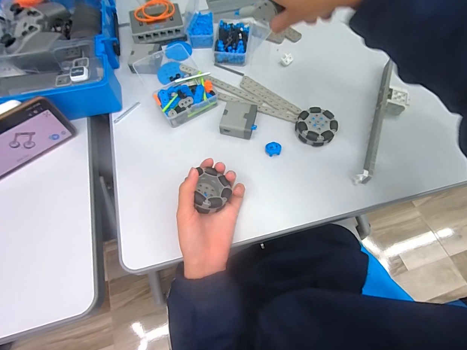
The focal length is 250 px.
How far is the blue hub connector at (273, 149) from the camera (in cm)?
39.0
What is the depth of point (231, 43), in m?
0.465
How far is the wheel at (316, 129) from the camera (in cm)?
39.9
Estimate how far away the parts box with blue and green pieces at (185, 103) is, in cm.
41.9
